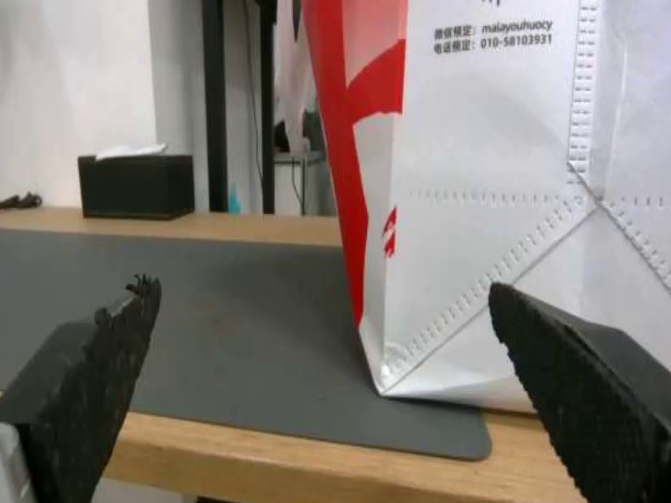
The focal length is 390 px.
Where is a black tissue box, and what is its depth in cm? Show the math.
Location: (126, 187)
Opposite edges: (80, 187), (193, 187)
Apparent span = 193 − 80 = 113 px
Physical span ≈ 22.6 cm
Distance = focal length × physical span ÷ apparent span = 390 × 22.6 ÷ 113 = 78.0 cm
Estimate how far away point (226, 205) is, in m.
1.05
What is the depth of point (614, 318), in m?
0.22
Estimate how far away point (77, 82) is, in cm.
89.9
